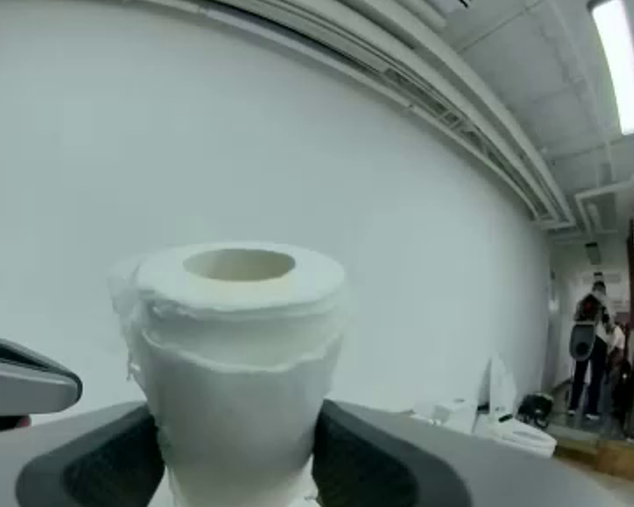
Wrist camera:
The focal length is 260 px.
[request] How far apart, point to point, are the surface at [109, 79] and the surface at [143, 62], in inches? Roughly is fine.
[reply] about 7 inches
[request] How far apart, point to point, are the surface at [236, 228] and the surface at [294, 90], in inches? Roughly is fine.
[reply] about 33 inches
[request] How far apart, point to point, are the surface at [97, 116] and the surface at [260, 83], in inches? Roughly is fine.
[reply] about 31 inches
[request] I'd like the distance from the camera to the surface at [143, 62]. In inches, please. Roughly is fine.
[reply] about 34 inches
